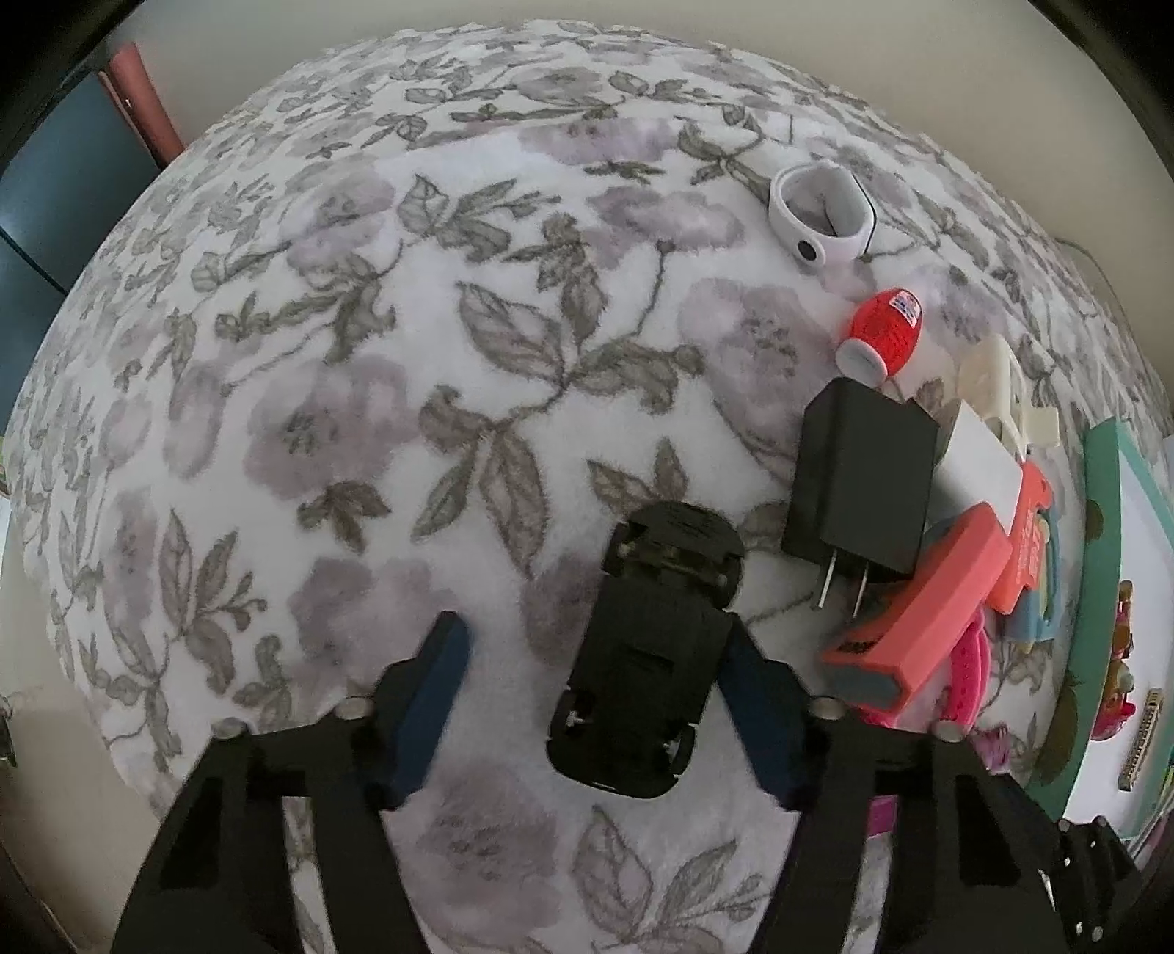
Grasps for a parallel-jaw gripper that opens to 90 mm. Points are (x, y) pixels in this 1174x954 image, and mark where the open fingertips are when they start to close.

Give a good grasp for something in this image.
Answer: [[724, 208], [894, 260]]

